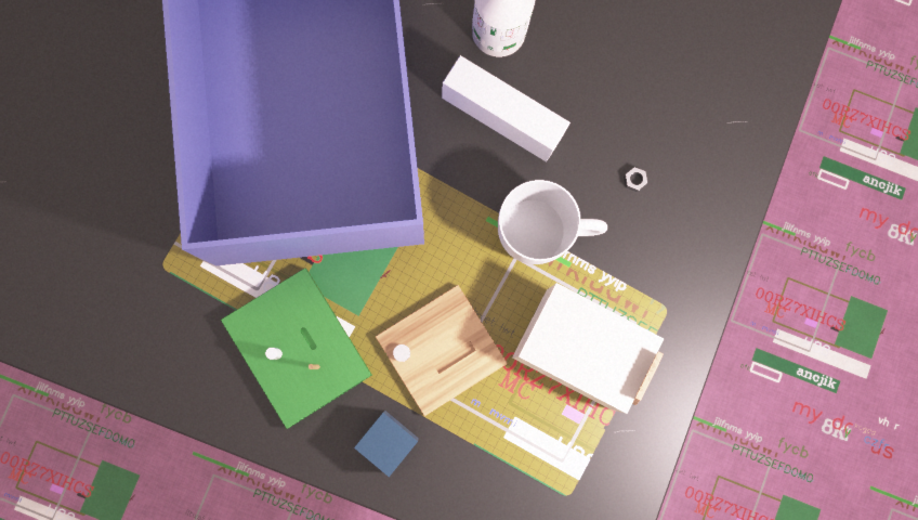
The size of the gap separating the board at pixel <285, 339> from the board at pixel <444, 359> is 2.1 centimeters.
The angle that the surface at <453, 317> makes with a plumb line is 90 degrees.
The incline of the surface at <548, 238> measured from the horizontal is 0 degrees.
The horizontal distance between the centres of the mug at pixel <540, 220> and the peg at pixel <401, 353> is 16.8 centimeters.
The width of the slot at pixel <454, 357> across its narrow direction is 1.1 centimeters.
